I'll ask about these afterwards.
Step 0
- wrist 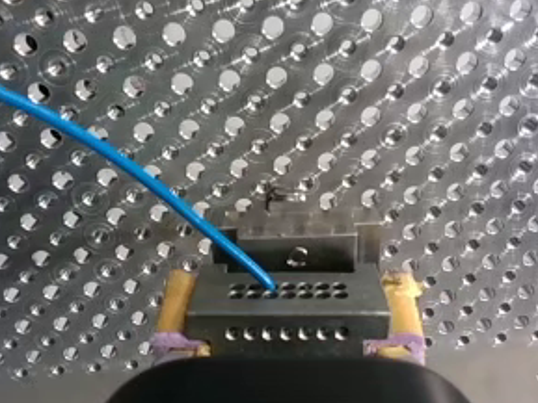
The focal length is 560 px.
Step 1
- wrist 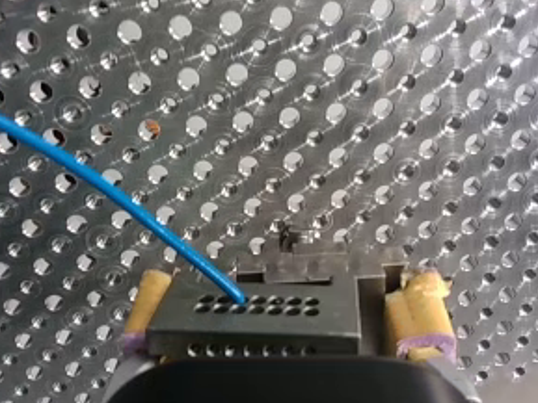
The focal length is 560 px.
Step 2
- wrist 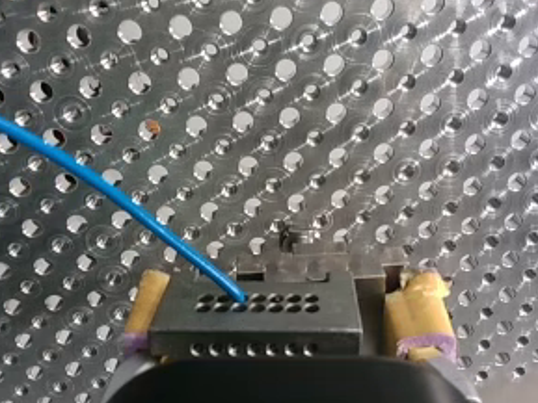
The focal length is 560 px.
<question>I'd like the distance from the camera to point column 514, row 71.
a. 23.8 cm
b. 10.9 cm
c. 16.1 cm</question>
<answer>a. 23.8 cm</answer>
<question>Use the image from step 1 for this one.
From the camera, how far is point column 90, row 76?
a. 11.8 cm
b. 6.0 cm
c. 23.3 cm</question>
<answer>c. 23.3 cm</answer>
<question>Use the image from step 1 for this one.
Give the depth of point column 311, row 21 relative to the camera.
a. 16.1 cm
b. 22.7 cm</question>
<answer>b. 22.7 cm</answer>
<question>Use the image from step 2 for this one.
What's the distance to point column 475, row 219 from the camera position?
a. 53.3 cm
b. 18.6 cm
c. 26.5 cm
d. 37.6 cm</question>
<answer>c. 26.5 cm</answer>
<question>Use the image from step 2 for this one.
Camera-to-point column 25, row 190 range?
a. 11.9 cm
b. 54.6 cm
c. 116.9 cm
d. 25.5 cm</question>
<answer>d. 25.5 cm</answer>
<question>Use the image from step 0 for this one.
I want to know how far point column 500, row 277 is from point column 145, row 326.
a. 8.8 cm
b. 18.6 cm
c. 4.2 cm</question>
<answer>b. 18.6 cm</answer>
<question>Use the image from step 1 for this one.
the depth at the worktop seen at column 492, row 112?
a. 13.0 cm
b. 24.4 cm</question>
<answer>b. 24.4 cm</answer>
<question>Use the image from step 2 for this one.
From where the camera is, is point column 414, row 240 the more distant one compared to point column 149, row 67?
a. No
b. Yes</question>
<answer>b. Yes</answer>
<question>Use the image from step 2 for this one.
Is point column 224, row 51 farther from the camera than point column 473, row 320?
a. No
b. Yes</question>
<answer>a. No</answer>
